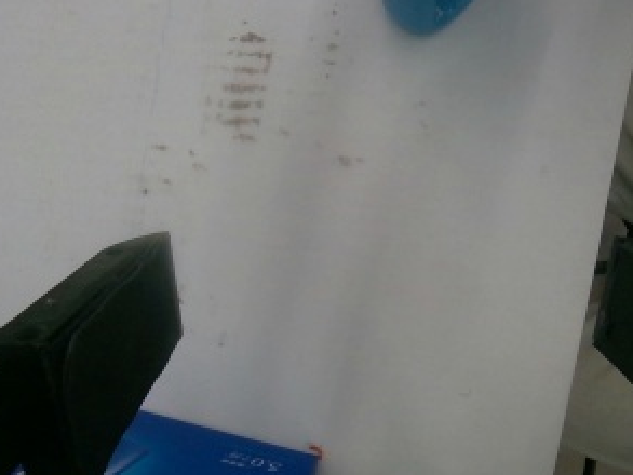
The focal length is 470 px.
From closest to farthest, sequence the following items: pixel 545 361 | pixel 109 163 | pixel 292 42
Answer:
pixel 545 361 → pixel 292 42 → pixel 109 163

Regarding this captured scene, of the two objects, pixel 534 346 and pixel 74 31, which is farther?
pixel 74 31

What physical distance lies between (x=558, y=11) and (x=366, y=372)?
25.4 cm

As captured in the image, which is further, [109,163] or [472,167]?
[109,163]

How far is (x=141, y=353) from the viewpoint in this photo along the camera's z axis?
8.3 centimetres

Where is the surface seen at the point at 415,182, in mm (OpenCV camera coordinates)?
(63, -35, 293)

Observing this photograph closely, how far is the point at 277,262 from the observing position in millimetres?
308

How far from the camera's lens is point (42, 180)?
33.9 centimetres

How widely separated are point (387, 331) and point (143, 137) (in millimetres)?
209

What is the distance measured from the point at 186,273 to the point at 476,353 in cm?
19.4

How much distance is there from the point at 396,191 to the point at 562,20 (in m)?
0.15

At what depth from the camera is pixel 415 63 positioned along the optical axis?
29.4cm

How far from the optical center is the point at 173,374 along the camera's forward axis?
1.043 feet

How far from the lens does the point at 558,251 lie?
0.912 ft

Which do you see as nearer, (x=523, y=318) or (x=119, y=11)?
(x=523, y=318)

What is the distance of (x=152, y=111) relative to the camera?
0.33 metres

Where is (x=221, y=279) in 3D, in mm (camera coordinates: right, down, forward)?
(-62, 28, 314)

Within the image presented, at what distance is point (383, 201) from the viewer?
29.6 cm

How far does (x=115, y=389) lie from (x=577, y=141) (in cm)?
29.0

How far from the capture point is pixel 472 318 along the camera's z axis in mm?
286

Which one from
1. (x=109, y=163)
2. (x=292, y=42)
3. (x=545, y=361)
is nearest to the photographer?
(x=545, y=361)

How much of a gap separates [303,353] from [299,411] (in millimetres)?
38

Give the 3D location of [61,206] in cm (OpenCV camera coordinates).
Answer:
(-17.8, -2.2, 33.6)
